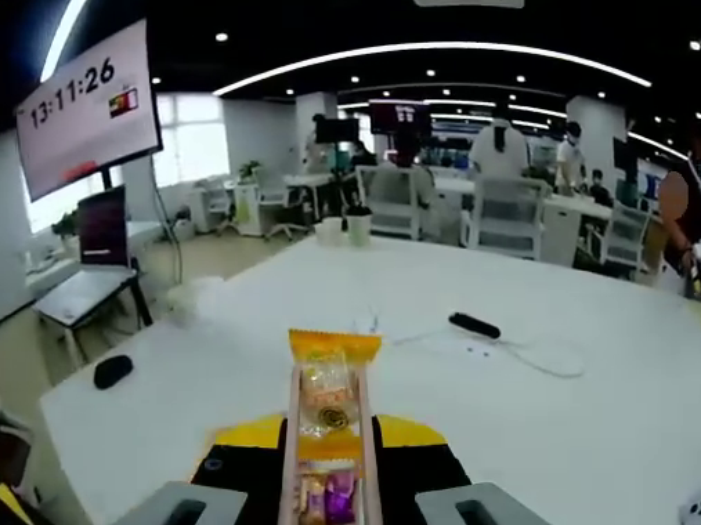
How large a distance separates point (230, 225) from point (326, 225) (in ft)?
12.566

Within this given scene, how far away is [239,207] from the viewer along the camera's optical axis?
3880 millimetres

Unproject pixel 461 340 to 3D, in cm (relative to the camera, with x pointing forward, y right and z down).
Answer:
(52.6, 21.7, 14.8)

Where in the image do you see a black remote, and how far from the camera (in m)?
(476, 323), 0.549 m

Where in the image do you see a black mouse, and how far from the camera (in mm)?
[112, 370], 396 mm

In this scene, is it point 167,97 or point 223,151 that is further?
point 223,151

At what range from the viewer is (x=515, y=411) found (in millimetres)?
349

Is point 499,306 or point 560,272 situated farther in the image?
point 560,272

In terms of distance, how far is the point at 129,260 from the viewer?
0.609 metres

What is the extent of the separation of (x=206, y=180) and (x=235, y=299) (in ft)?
14.370

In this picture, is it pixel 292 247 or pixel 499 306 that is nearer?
pixel 499 306

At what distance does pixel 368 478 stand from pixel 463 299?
667 millimetres

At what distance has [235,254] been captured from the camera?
3.332 m

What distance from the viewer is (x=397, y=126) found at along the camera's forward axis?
2578 millimetres

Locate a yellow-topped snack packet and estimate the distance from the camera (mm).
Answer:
[333, 388], 122 mm

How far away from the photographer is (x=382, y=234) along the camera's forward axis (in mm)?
2230

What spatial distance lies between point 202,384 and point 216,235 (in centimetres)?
427.9

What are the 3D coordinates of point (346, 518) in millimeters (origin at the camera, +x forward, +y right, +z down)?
(210, 1, 257)

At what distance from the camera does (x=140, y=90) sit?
17.13 inches

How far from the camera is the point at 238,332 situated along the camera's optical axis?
0.573 m
